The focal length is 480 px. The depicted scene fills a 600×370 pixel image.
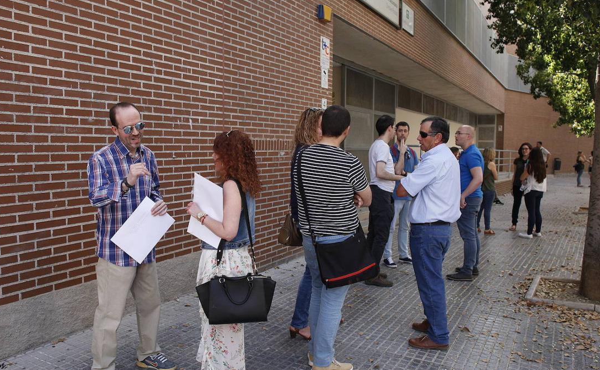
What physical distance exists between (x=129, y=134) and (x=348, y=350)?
2.42 m

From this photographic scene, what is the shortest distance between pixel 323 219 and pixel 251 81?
342cm

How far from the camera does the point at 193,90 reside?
5285 mm

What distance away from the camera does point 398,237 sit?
703 centimetres

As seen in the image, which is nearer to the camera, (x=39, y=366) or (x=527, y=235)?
(x=39, y=366)

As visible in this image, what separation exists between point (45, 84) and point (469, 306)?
4.59 meters

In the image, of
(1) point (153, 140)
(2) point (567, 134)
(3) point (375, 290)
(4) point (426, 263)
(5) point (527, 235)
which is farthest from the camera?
(2) point (567, 134)

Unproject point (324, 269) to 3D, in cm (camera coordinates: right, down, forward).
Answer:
(16, 57, 326)

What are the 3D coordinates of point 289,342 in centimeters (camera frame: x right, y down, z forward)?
(-9, 135, 418)

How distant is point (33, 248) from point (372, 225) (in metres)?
3.48

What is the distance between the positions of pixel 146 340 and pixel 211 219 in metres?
1.29

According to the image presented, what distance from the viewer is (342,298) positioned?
135 inches

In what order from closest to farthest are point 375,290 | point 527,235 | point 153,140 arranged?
point 153,140 < point 375,290 < point 527,235

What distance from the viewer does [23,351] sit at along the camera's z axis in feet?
12.4

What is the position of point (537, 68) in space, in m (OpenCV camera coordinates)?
(7.06, -3.47, 14.25)

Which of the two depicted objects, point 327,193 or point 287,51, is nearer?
point 327,193

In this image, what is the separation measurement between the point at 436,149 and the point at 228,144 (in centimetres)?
198

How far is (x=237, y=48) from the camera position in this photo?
591cm

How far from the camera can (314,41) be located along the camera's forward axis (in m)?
7.57

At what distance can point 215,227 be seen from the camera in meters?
2.95

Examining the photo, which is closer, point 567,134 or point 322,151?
point 322,151

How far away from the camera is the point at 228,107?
5.83 m

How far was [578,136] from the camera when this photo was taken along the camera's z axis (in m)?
20.3
